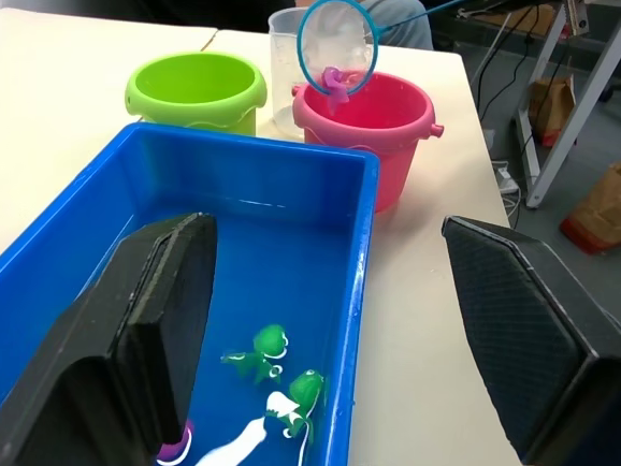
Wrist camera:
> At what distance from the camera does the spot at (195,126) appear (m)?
0.333 metres
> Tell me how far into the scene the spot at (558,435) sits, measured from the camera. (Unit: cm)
6.2 centimetres
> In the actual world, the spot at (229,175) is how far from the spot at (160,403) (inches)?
10.8 inches
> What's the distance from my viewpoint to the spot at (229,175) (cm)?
32.4 centimetres
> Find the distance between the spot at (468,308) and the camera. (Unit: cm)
8.5 centimetres
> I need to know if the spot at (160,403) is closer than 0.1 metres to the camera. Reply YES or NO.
YES
